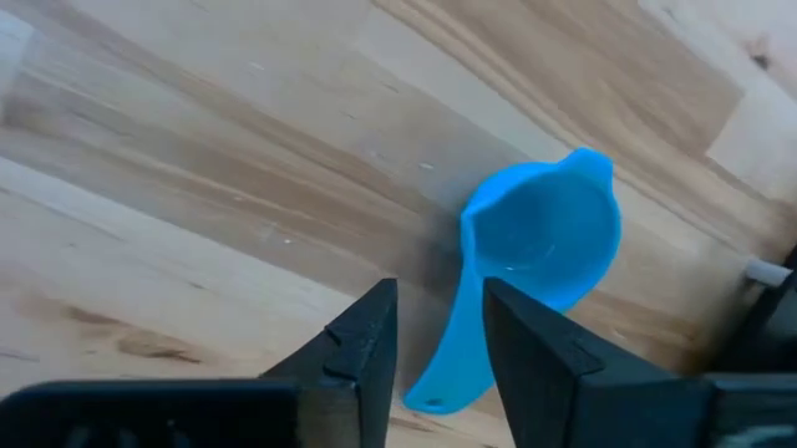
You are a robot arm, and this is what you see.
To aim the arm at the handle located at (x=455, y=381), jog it 1 cm to the right and 7 cm down.
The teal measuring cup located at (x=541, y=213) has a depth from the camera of 17 cm.
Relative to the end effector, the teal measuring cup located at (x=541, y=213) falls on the right.
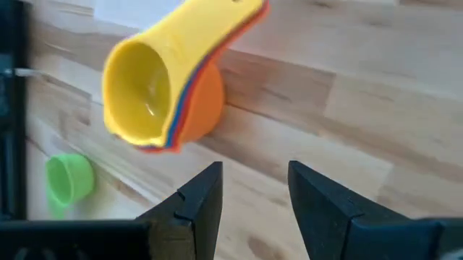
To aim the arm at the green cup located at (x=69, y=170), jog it 21 cm to the left and 9 cm down.
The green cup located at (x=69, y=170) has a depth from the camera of 28 cm.
